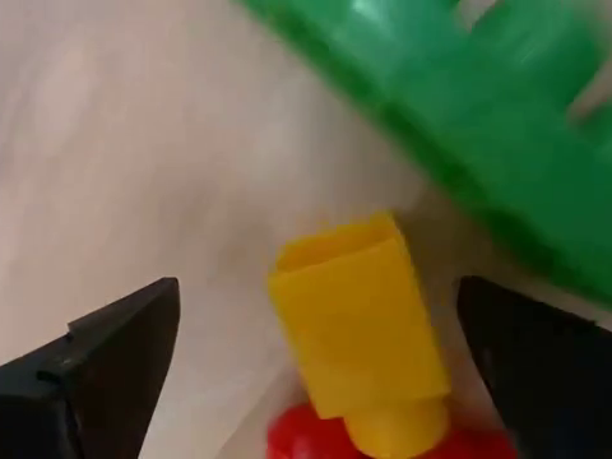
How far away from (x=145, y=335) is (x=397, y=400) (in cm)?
6.1

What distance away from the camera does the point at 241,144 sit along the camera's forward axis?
119 millimetres

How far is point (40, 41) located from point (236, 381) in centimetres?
12.3

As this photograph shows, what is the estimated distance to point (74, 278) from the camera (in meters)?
0.132

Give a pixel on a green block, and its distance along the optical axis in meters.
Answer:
(497, 142), 0.085 meters

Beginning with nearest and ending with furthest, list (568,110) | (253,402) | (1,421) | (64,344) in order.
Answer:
(1,421), (64,344), (568,110), (253,402)

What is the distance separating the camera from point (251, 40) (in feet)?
0.372

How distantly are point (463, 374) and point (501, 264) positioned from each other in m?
0.036

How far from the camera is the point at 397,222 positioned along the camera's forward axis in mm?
121

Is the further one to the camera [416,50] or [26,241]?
[26,241]

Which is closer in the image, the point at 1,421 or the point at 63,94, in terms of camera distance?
the point at 1,421

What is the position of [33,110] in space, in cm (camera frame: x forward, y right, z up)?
(12.1, -8.5, 3.7)

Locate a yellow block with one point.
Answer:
[357,324]

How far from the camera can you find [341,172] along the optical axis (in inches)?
4.69

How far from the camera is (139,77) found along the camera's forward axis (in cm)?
11.7

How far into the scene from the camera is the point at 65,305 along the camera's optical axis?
13.4 cm

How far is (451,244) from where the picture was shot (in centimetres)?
12.2

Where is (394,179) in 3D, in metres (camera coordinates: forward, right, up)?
(0.119, 0.025, 0.014)

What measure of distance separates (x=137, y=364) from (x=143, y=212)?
60mm
